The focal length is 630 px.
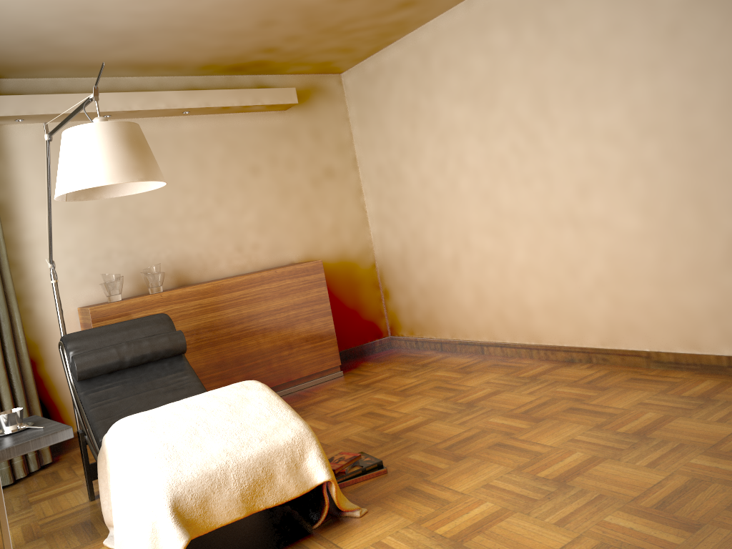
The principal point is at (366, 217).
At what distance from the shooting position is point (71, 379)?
3.22 metres

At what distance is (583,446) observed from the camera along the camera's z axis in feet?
8.63

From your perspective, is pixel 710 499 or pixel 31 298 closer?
pixel 710 499

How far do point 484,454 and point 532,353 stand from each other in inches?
64.3

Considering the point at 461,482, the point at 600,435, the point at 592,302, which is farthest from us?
the point at 592,302

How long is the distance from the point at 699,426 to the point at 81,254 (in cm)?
377

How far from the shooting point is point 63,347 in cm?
330

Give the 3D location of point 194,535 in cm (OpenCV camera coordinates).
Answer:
(-55, 101, 201)

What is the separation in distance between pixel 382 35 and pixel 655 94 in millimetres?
2132

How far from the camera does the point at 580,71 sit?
3648mm

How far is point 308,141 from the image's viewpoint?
5.38 m

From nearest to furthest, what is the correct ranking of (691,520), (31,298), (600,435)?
(691,520) < (600,435) < (31,298)

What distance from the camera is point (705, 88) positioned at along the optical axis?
3.09m

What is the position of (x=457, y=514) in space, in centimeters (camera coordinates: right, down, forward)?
(32, 105, 224)

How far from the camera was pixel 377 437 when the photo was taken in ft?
10.6

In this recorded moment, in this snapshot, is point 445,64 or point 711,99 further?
point 445,64

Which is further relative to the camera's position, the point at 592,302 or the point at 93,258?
the point at 93,258

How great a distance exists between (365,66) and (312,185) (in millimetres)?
1102

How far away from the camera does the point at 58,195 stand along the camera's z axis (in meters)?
2.52

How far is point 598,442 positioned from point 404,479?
827 mm

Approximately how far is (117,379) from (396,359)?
238cm

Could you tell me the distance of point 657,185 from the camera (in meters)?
3.36

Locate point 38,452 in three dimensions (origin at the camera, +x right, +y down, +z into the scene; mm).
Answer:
(-1960, 1409, 3784)
